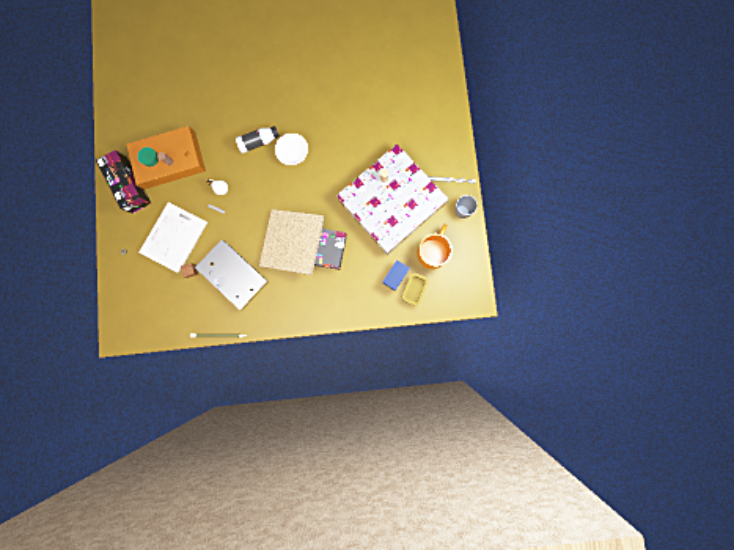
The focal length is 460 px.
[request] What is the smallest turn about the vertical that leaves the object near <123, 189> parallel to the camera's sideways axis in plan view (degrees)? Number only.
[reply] 60
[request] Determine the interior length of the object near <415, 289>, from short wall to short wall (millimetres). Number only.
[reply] 62
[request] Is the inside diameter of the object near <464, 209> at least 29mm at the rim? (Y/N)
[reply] Y
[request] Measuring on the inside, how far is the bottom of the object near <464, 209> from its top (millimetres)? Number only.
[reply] 76
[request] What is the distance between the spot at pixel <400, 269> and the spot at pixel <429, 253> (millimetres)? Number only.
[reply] 102
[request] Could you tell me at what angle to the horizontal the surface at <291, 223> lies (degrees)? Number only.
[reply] 19
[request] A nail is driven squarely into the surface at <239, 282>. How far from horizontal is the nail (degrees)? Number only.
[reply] 90
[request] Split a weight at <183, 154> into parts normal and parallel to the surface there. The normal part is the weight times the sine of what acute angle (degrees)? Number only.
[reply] 90
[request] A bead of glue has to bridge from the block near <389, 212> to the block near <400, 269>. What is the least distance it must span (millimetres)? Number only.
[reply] 28
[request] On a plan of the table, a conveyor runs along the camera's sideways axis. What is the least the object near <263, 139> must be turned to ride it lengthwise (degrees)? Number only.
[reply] 21
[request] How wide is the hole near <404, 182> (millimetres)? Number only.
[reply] 34
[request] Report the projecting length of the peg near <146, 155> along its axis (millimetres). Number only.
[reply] 20
